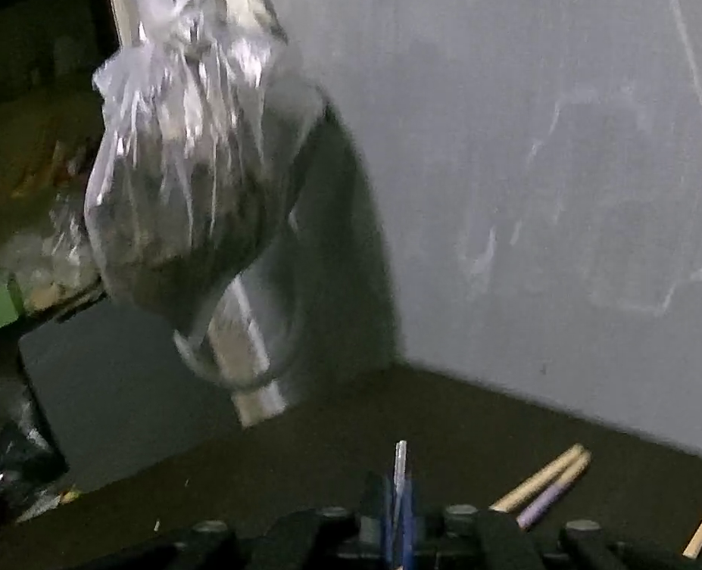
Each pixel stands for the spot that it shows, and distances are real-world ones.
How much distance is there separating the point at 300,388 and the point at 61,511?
1.284 feet

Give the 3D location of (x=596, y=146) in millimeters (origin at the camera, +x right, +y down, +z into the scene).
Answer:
(127, -76, 272)

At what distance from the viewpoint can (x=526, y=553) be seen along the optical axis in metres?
0.074

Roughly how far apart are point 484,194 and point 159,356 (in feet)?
2.843

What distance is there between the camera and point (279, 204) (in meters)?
0.487

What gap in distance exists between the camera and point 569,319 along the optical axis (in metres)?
0.334

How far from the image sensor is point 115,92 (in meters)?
0.456

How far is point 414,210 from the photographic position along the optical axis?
1.520ft

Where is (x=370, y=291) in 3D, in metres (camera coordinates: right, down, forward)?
(0.021, 0.007, 0.591)

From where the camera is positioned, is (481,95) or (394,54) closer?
(481,95)

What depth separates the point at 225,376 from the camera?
663mm

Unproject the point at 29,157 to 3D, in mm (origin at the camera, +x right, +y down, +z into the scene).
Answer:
(-1133, -474, 1728)

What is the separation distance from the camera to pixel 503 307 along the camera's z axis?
1.299 feet

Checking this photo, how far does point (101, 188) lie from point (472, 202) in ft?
0.951

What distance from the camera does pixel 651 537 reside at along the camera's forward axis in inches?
8.33

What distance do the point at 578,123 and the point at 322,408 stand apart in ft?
1.099

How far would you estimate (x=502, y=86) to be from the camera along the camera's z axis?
1.052ft

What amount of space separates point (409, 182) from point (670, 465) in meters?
0.295

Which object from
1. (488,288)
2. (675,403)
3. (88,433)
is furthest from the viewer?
(88,433)

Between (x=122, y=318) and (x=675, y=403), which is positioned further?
(x=122, y=318)

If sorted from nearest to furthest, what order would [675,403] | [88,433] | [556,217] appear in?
[675,403] < [556,217] < [88,433]

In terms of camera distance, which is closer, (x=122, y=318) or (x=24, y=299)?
(x=122, y=318)

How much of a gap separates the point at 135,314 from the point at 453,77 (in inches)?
34.49
